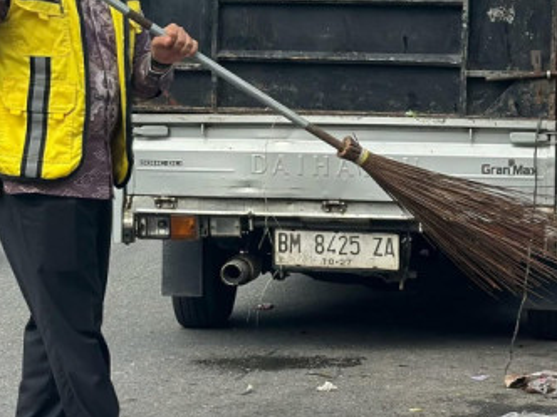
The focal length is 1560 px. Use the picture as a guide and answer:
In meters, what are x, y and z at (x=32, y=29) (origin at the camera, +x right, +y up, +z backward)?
(-0.73, 0.53, -4.61)

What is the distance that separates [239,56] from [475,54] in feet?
3.67

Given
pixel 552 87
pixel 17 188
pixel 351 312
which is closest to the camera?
pixel 17 188

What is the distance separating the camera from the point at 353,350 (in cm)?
747

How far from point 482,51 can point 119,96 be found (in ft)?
9.04

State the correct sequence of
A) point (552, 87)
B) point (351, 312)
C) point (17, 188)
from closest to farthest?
point (17, 188)
point (552, 87)
point (351, 312)

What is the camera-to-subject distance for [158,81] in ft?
16.3

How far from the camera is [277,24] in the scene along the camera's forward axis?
736 cm

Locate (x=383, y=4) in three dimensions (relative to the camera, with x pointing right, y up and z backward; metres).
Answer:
(0.49, 0.95, -7.20)

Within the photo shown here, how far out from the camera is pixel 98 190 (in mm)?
4672

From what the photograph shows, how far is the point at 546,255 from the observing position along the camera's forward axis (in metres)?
6.22

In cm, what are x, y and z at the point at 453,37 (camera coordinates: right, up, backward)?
(81, 79, -715)

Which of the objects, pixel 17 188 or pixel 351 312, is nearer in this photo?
pixel 17 188

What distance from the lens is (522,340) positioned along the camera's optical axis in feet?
25.2

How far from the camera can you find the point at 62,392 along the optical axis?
15.3ft

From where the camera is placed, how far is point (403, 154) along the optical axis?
22.7 ft

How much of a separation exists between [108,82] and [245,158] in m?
2.37

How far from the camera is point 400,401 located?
6.32 m

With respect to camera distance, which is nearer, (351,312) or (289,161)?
(289,161)

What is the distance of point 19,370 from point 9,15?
275 cm

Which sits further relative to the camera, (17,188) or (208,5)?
(208,5)

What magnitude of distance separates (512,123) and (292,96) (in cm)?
108

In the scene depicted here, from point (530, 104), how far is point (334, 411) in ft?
5.89
